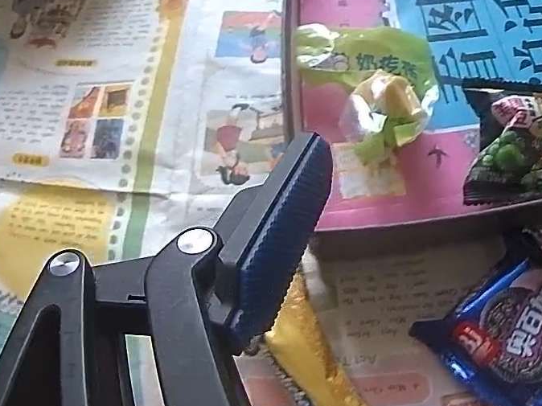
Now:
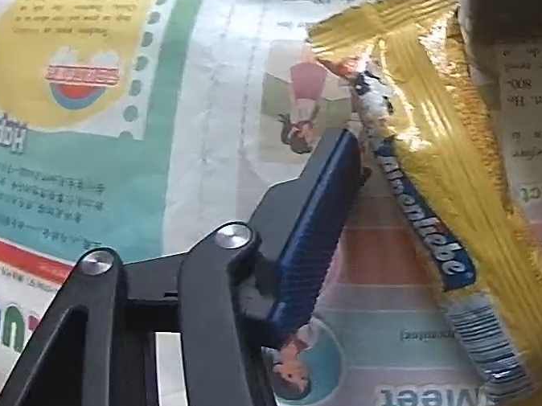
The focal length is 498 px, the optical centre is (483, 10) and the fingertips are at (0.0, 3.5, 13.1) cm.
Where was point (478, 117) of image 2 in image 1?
[310, 323]
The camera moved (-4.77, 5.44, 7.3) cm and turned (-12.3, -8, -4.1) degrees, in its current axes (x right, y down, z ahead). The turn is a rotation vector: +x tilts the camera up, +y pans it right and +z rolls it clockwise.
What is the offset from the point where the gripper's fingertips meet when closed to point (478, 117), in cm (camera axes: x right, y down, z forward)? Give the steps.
In image 1: (310, 323)
Lens distortion: too large to triangulate
Depth by eye ≈ 10.8 cm
Right of the camera = (x - centre x) · depth / focal length = (478 - 483) · 10.8 / 498 = -0.1 cm
Down from the camera = (y - centre y) · depth / focal length = (117 - 10) · 10.8 / 498 = 2.3 cm
Offset = (right, down, depth) - fingertips = (-0.1, 2.3, 10.8) - (0.0, 3.5, 13.1) = (-0.1, -1.2, -2.3) cm
Between the fingers? maybe
